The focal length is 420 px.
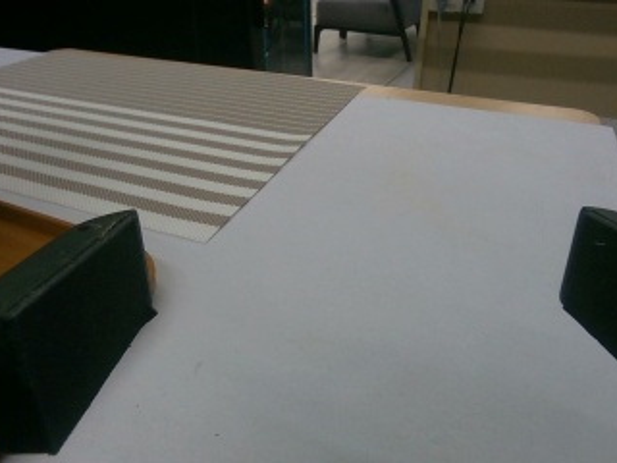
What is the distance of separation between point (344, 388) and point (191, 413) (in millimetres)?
55

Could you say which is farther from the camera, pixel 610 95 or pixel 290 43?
pixel 290 43

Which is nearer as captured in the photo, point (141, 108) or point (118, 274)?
point (118, 274)

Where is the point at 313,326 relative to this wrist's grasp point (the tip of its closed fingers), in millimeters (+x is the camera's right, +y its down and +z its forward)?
(-11, 35, 69)

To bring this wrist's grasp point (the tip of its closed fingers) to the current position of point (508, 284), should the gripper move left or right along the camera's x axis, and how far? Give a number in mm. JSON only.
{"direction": "right", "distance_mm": 82}

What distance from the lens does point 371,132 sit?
34.9cm

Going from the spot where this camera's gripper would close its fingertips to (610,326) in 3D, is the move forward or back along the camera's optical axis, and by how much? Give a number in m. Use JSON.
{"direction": "back", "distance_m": 0.033}

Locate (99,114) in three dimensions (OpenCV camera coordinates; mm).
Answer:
(-193, -108, 395)

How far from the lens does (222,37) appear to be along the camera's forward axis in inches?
57.73

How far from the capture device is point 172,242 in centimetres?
23.4

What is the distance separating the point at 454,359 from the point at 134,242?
0.131 meters

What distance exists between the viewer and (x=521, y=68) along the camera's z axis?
1321 millimetres

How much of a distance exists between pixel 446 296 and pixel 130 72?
0.478 metres

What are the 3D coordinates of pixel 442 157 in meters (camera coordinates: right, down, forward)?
(0.100, -0.055, 0.308)

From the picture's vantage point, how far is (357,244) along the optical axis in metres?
0.227

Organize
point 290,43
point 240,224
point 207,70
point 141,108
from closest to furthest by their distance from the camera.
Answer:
point 240,224 → point 141,108 → point 207,70 → point 290,43

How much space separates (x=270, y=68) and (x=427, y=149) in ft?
5.076

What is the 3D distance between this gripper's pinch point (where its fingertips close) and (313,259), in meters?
0.106

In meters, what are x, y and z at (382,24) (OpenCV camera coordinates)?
(0.538, -1.496, 2.992)

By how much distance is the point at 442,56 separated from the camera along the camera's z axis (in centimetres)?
138.0

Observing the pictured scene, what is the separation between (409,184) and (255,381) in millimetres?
170

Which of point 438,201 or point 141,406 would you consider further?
point 438,201

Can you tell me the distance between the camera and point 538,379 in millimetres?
154

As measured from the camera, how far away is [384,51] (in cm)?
351.8

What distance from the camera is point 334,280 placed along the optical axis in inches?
8.04

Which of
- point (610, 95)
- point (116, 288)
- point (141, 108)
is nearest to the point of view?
point (116, 288)

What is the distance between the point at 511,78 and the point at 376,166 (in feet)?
4.267
